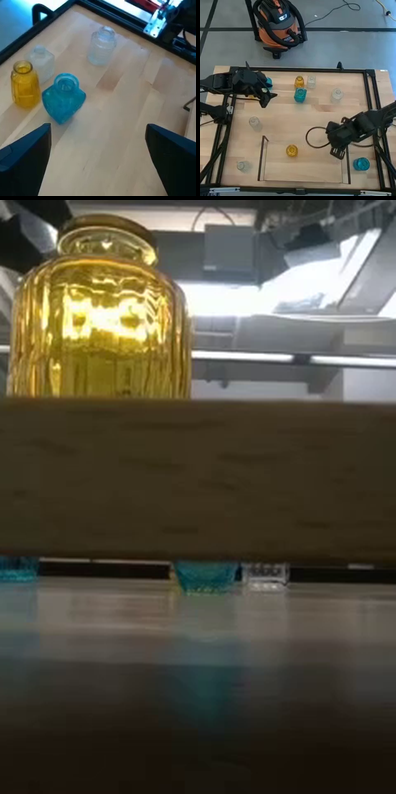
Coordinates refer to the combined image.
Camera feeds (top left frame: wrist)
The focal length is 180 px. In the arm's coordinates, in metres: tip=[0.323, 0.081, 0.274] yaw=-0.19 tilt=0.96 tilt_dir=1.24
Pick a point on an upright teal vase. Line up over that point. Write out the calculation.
Upright teal vase: pixel (64, 98)
Going straight down, the gripper lands at: (59, 190)
Error right in the image ≈ -0.009 m (as if seen from straight overhead; perspective puts the point's pixel right of the landing spot)
Error up in the image ≈ 0.144 m
Image right, in the arm's axes = (cos(yaw), sin(yaw)) = (cos(-0.19), sin(-0.19)) = (0.982, -0.189)
Image up, in the arm's axes = (-sin(yaw), cos(yaw)) = (0.189, 0.982)
Move = error right · image right + error up · image up = -0.009 · (0.982, -0.189) + 0.144 · (0.189, 0.982) = (0.018, 0.143) m
Target = tip + move = (0.323, 0.081) + (0.018, 0.143) = (0.341, 0.224) m
Length of the move = √(0.018² + 0.143²) = 0.144 m
Lined up already (within 0.02 m)? 0.144 ≥ 0.02, so no
